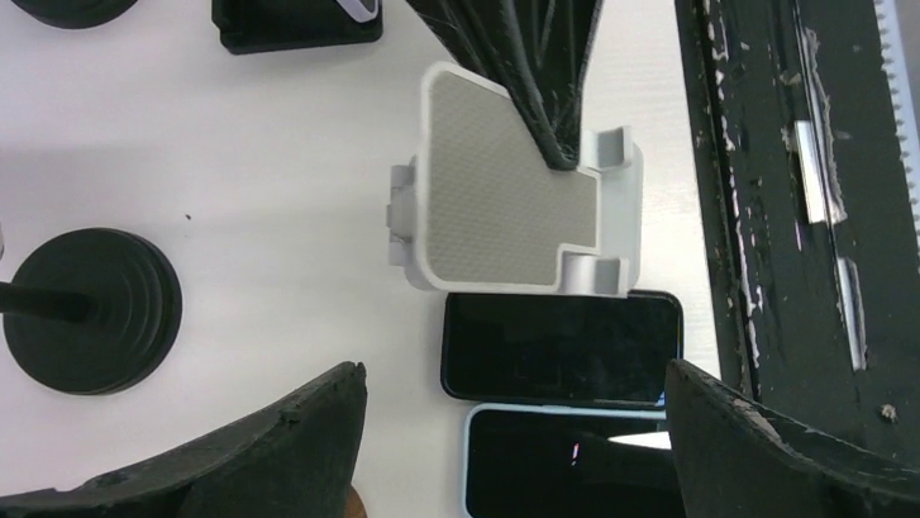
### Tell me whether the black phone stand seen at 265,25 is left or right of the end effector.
left

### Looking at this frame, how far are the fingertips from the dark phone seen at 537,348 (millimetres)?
196 millimetres

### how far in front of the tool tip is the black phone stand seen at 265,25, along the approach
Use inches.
12.2 inches

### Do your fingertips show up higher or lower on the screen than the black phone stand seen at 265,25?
lower

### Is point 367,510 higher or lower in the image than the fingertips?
lower

